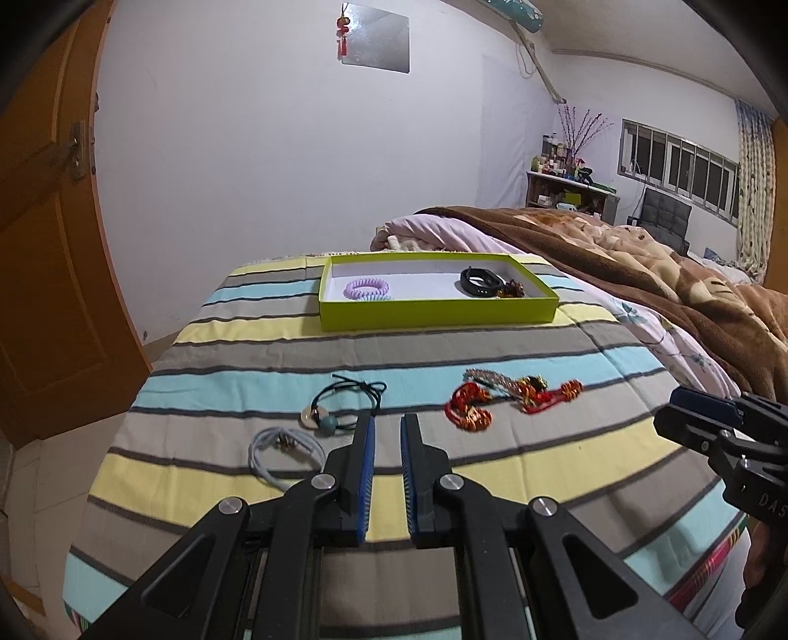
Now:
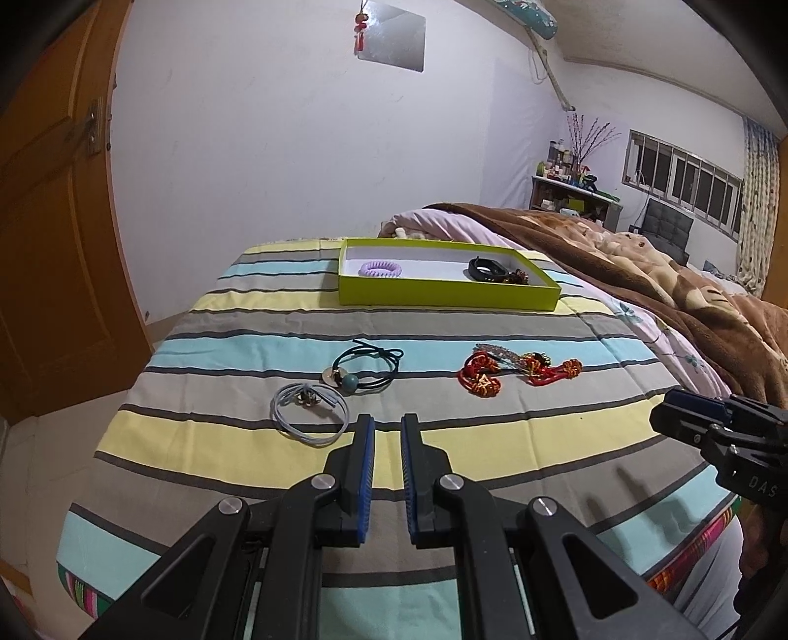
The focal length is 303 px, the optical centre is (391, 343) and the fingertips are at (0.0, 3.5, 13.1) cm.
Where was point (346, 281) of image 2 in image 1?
[326, 308]
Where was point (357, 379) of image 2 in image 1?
[336, 420]
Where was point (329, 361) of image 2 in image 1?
[309, 398]
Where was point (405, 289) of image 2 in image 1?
[392, 310]
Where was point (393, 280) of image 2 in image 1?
[378, 301]
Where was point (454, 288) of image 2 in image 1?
[445, 306]
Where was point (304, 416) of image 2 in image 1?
[282, 462]
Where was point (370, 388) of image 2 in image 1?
[349, 429]
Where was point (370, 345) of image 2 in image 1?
[351, 379]
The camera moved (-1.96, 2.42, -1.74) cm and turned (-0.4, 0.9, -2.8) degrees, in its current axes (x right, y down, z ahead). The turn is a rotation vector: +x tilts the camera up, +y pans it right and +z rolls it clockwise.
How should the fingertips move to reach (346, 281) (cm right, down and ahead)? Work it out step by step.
Same point in image 1: (326, 308)
Lens distortion: small
With the camera's turn undone = (326, 308) rotated by (0.4, -0.9, 2.8) degrees = (323, 302)
Parallax in x = 323 − 346 = -23 px
Pixels from centre = 323 − 391 = -68 px
Depth = (focal length × move right − pixels from centre × move ahead) / parallax = (303 × (-1.96) − (-68) × (-1.74)) / (-23) = (-593.88 − 118.32) / (-23) = -712.2 / (-23) = 31.0 cm
Right of the camera ≈ -4.7 cm
Down from the camera ≈ -6.5 cm
Offset = (right, down, depth) − fingertips = (-4.7, -6.5, 31.0) − (0.0, 3.5, 13.1) = (-4.7, -10.0, 17.9) cm
Would closing now pinch that exact spot? no
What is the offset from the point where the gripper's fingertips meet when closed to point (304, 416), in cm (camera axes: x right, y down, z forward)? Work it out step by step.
Same point in image 1: (282, 462)
Lens distortion: too large to triangulate
Depth ≈ 20.1 cm
Right of the camera ≈ -6.0 cm
Down from the camera ≈ 5.1 cm
Offset = (right, down, depth) − fingertips = (-6.0, 5.1, 20.1) − (0.0, 3.5, 13.1) = (-6.0, 1.6, 7.0) cm
Would closing now pinch that exact spot? no
